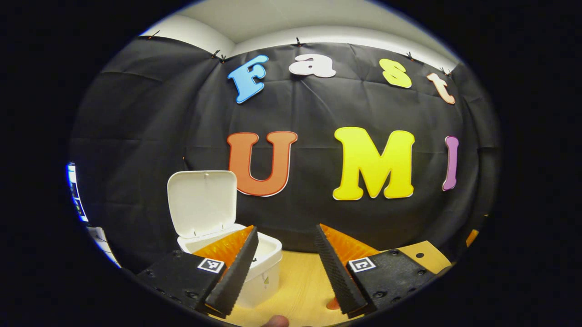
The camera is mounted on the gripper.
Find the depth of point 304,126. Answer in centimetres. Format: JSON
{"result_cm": 55.4}
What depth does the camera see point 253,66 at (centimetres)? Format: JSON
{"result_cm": 63.9}
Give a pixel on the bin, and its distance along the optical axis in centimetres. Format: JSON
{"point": [259, 267], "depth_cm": 21.0}
